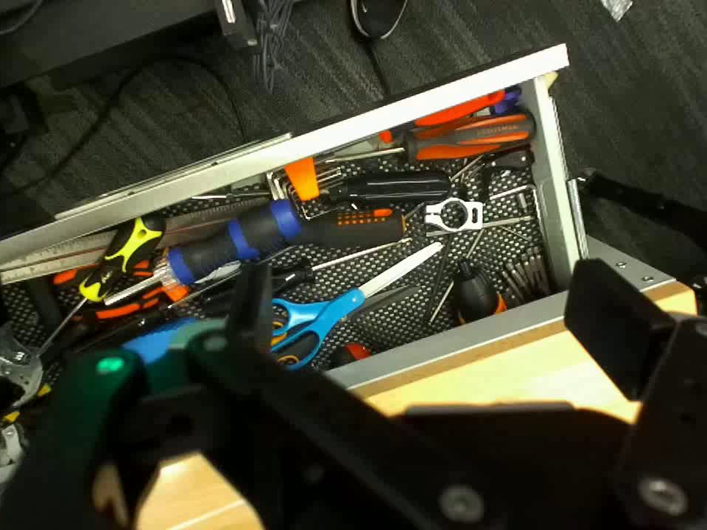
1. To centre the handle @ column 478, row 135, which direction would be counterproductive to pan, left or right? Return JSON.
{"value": "left"}
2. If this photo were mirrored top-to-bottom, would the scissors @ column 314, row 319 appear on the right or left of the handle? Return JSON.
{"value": "left"}
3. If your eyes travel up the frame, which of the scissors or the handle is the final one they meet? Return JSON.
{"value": "the handle"}
